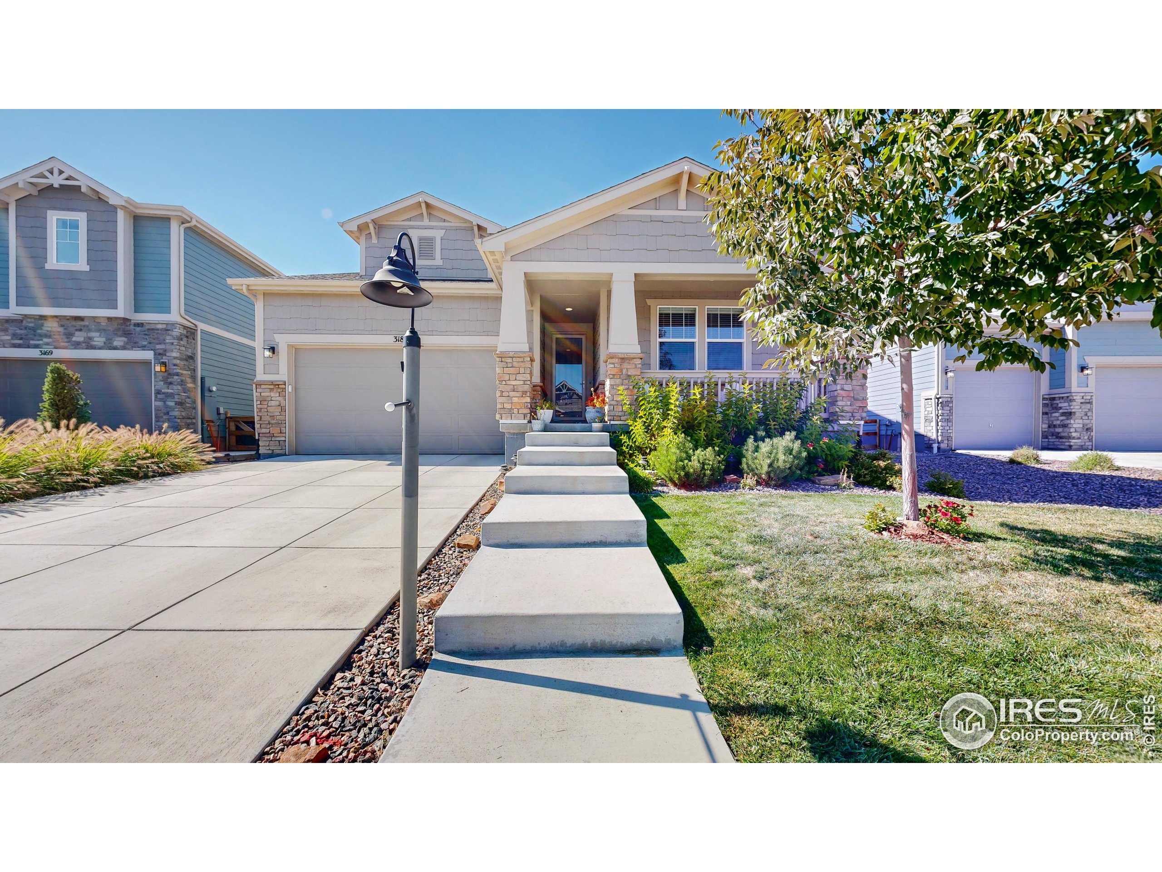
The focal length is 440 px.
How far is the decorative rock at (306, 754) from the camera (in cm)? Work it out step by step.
Endpoints: (280, 753), (329, 753)
Real size: about 16.8 cm
Size in the image = 329 - 280 = 49 px
Depth = focal length * real size / size in the image = 440 * 16.8 / 49 = 150.9 cm
